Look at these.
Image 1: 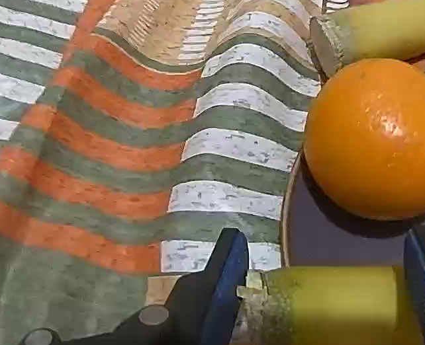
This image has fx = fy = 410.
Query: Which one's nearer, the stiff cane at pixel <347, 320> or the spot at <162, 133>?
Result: stiff cane at pixel <347, 320>
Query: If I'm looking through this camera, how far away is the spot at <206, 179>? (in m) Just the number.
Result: 0.163
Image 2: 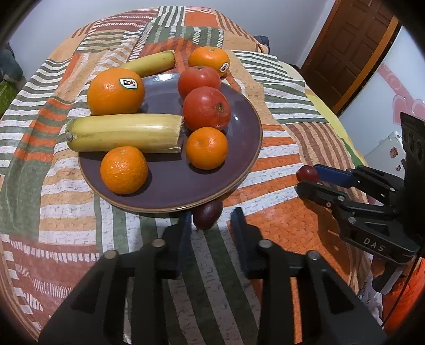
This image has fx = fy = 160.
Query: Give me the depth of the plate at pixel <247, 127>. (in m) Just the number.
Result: 0.161
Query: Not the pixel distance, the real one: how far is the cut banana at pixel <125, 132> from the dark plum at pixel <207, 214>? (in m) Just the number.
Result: 0.088
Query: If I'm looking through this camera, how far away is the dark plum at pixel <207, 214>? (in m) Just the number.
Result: 0.111
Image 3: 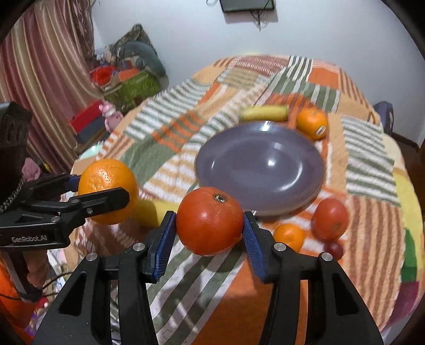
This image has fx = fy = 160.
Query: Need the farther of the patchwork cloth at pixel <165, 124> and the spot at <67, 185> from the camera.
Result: patchwork cloth at pixel <165, 124>
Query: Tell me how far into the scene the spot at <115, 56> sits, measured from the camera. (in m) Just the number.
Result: 1.124
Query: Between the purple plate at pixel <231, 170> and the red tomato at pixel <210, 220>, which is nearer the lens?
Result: red tomato
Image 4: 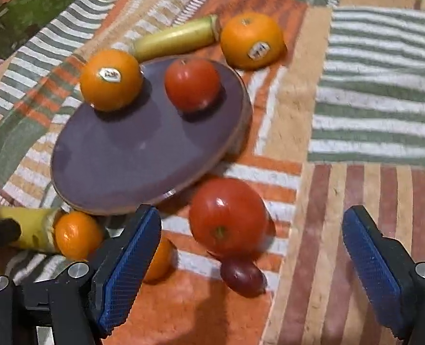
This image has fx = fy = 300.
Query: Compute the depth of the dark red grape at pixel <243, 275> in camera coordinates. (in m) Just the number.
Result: 0.160
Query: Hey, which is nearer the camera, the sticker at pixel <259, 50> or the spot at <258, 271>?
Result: spot at <258, 271>
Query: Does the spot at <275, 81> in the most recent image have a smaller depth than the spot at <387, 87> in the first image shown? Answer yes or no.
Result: no
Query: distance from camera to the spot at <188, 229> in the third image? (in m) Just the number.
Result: 0.097
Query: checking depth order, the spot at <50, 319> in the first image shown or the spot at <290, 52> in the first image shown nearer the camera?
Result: spot at <50, 319> in the first image shown
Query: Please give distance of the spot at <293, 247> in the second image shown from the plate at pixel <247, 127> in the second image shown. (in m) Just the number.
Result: 0.122
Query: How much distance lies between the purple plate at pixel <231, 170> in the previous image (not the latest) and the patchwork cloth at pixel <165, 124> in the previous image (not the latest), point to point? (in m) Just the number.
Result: 0.193
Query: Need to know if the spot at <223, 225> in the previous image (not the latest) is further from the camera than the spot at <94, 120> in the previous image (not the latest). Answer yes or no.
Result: no
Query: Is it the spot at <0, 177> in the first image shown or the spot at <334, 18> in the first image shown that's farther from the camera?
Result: spot at <334, 18> in the first image shown
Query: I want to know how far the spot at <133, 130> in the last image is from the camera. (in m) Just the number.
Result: 0.272
